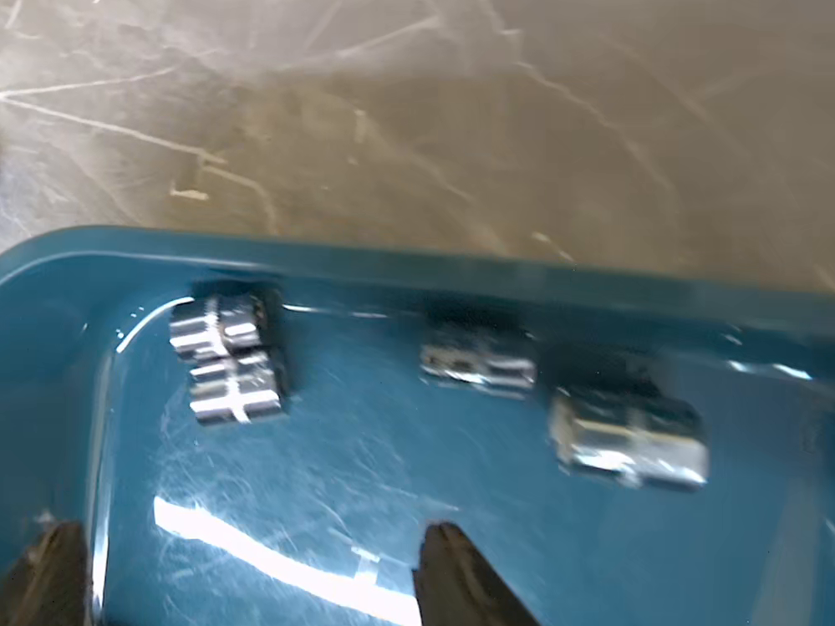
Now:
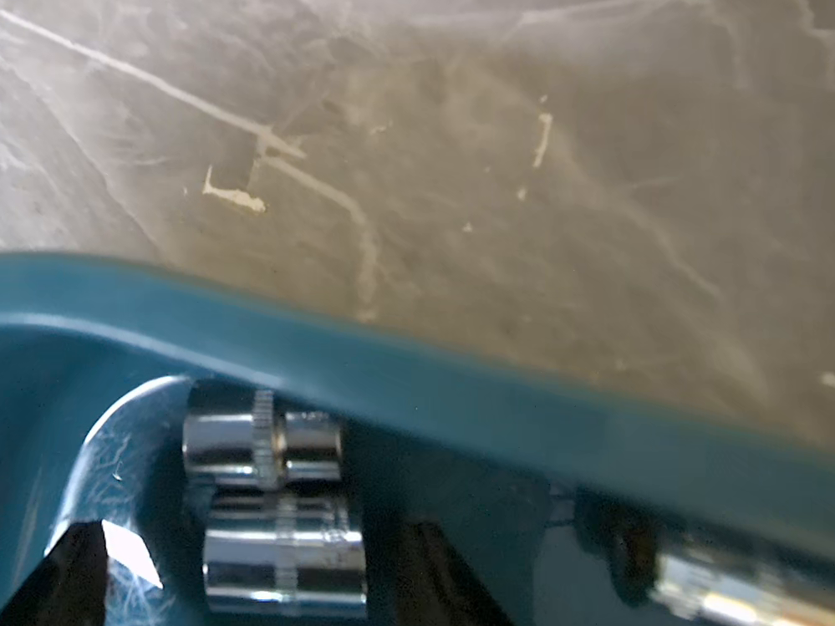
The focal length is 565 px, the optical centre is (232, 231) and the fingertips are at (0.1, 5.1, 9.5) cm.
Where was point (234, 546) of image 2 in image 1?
[207, 390]
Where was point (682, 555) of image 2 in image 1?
[434, 342]
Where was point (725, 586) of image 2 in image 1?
[458, 356]
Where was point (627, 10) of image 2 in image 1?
[396, 39]
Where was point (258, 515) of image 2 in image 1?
[218, 367]
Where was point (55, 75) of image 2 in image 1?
[74, 140]
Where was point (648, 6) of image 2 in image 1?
[408, 34]
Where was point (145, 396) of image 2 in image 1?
[147, 324]
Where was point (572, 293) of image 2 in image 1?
[389, 214]
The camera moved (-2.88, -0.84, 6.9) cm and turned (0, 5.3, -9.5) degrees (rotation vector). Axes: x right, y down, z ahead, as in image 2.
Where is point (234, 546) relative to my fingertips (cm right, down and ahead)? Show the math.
Same point in image 1: (207, 390)
Lens distortion: small
Corrected for the turn = (207, 390) rotated by (0, -5.3, 9.5) degrees = (128, 381)
Disparity in y = 381 - 546 = -165 px
Pixels from centre = 381 - 231 = 150 px
Depth = (focal length · move down - pixels from centre · move ahead) / disparity = (565 · (-0.84) - 150 · 6.9) / (-165) = (-474.6 - 1035) / (-165) = -1509.6 / (-165) = 9.1 cm
Right of the camera ≈ 0.0 cm
Down from the camera ≈ 4.7 cm
Offset = (right, down, depth) - fingertips = (0.0, 4.7, 9.1) - (0.1, 5.1, 9.5) = (-0.1, -0.4, -0.4) cm
Between the fingers? yes
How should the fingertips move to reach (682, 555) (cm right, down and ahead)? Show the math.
Same point in image 1: (434, 342)
Lens distortion: small
Corrected for the turn = (434, 342) rotated by (0, -5.3, 9.5) degrees = (357, 366)
Disparity in x = 357 - 682 = -325 px
Pixels from centre = 357 - 232 = 125 px
Depth = (focal length · move right - pixels from centre · move ahead) / disparity = (565 · (-2.88) - 125 · 6.9) / (-325) = (-1627.2 - 862.5) / (-325) = -2489.7 / (-325) = 7.7 cm
Right of the camera ≈ 6.1 cm
Down from the camera ≈ 4.1 cm
Offset = (right, down, depth) - fingertips = (6.1, 4.1, 7.7) - (0.1, 5.1, 9.5) = (6.0, -1.0, -1.8) cm
Between the fingers? no
